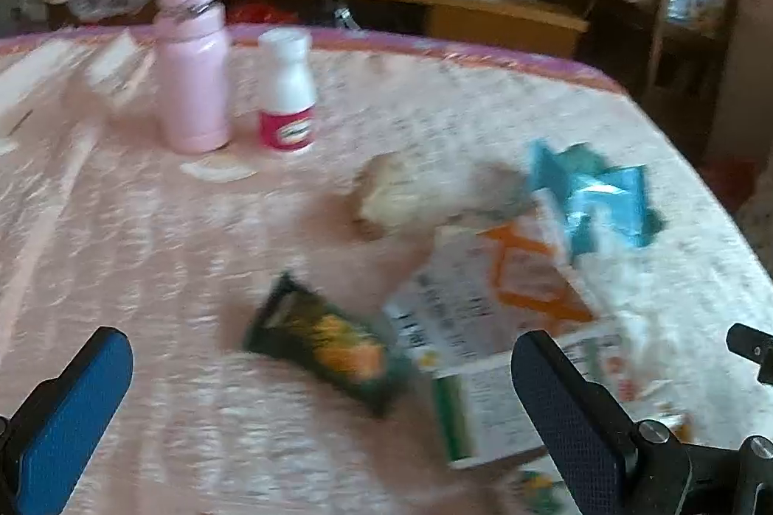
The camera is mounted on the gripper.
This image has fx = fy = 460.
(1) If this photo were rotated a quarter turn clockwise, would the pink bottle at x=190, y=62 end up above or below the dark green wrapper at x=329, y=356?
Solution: above
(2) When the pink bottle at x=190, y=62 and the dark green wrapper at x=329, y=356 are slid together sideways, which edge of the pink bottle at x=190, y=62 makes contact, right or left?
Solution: right
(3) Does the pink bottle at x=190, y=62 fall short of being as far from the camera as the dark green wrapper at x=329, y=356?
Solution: no
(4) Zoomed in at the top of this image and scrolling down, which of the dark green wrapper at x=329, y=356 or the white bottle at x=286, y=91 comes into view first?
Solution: the white bottle
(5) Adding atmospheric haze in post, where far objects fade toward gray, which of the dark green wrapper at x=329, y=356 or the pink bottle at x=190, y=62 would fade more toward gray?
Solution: the pink bottle
